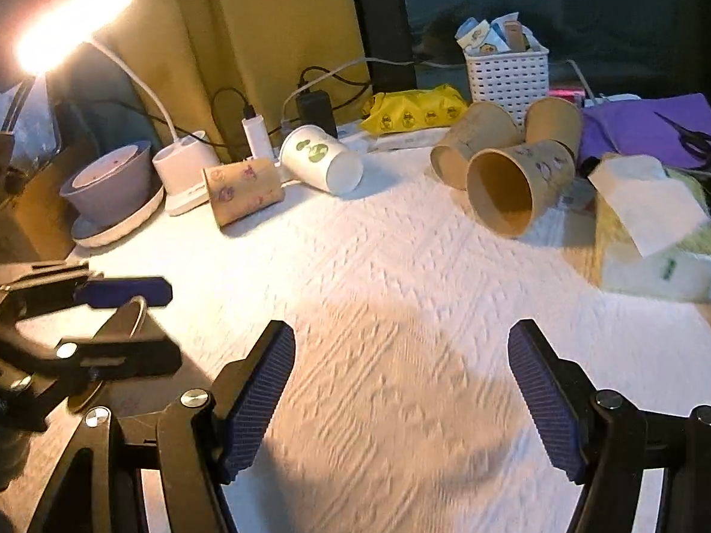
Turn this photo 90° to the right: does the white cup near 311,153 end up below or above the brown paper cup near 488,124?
above
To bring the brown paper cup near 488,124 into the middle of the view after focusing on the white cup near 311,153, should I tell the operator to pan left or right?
right
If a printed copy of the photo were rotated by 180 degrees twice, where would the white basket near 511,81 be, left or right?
right
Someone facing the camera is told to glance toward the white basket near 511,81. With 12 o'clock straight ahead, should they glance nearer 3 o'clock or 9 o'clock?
9 o'clock
